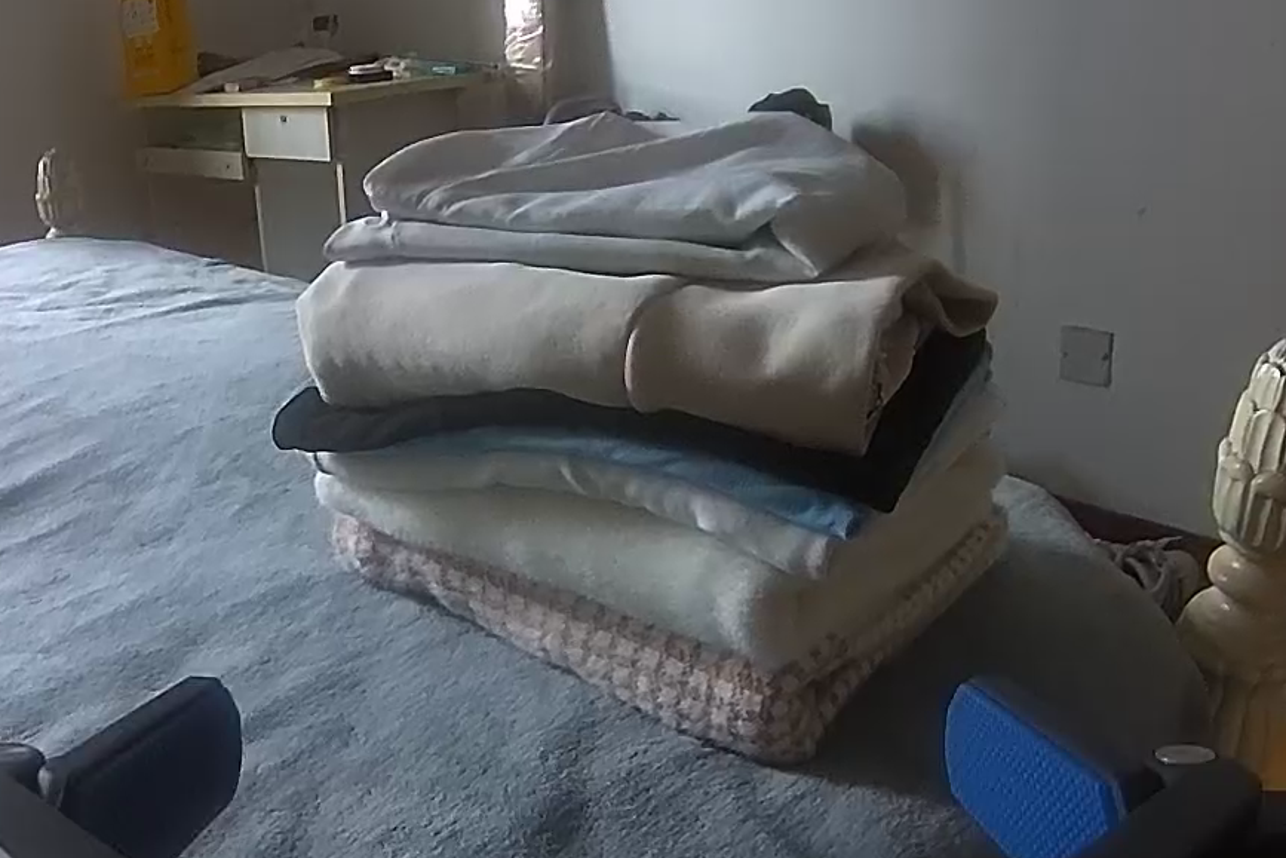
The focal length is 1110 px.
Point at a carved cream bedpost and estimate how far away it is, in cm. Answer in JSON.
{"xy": [1277, 500], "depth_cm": 52.2}
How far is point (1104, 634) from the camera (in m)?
0.517
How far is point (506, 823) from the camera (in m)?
0.400
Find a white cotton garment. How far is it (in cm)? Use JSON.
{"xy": [758, 178], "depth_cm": 40.2}
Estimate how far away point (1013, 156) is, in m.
1.514
